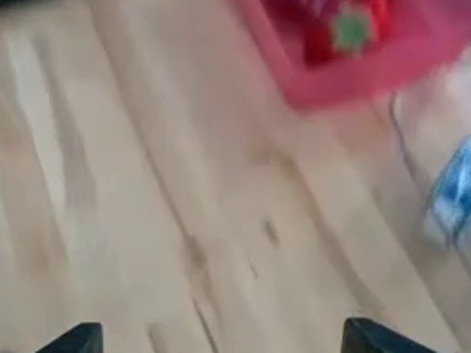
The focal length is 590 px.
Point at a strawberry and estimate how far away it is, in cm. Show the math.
Position in the image: (341, 37)
Opposite edges: (304, 40), (375, 24)
Size in pixels = √((375 - 304)² + (40 - 24)²) = 73 px
True size ≈ 6.2 cm
Distance from the camera = focal length × true size / size in pixels = 590 × 6.2 / 73 = 50.1 cm
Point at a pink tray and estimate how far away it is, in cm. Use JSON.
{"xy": [442, 6], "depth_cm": 56.1}
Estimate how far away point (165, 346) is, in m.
0.469
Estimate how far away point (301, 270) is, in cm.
48.6
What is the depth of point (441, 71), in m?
0.552
